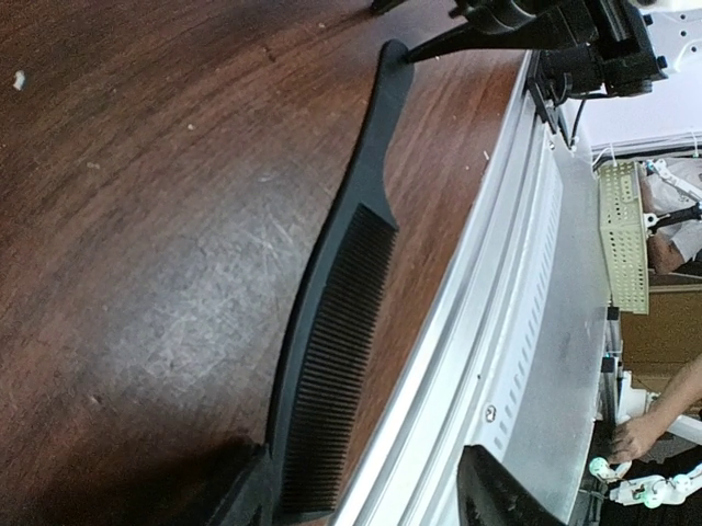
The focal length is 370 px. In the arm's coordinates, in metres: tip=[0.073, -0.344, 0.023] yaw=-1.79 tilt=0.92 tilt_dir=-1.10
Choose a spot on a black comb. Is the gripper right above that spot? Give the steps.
Black comb: pixel (289, 484)
Going straight down, the gripper lands at: (314, 444)
Gap right in the picture: about -0.011 m
Gap up in the picture: about -0.012 m
Picture right, in the arm's axes = (cos(yaw), sin(yaw)) = (cos(-1.79), sin(-1.79)) = (-0.217, -0.976)
Picture up, in the arm's axes = (-sin(yaw), cos(yaw)) = (0.976, -0.217)
Move = gap right * picture right + gap up * picture up = -0.011 * (-0.217, -0.976) + (-0.012) * (0.976, -0.217) = (-0.009, 0.013) m
Goal = tip + move = (0.073, -0.344) + (-0.009, 0.013) = (0.064, -0.331) m
Length of the move = sqrt((-0.009)^2 + 0.013^2) = 0.016 m
Lined up (within 0.02 m)? 0.016 < 0.02, so yes
